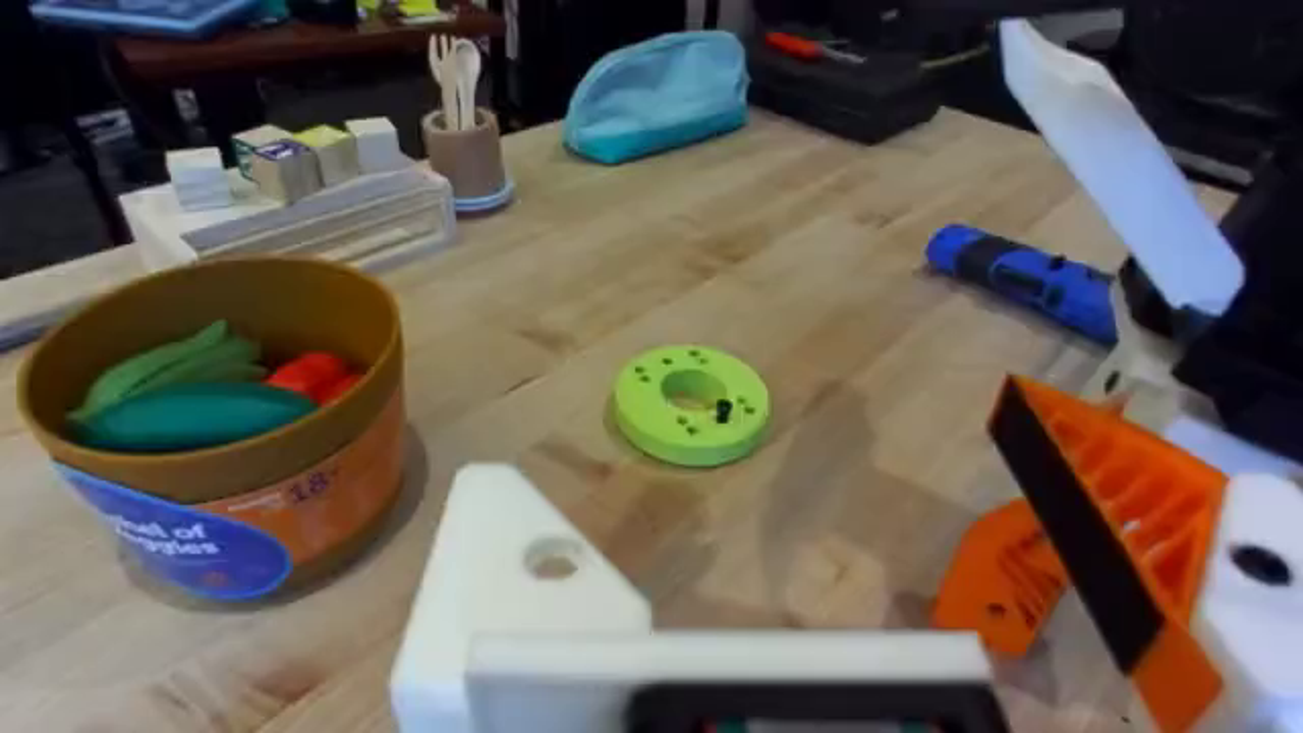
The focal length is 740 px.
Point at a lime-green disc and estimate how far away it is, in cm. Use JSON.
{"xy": [689, 400], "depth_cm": 43.9}
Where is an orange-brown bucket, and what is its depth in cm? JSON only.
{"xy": [247, 516], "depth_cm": 27.6}
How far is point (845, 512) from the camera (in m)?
0.383
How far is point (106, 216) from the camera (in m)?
1.288
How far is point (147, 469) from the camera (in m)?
0.249
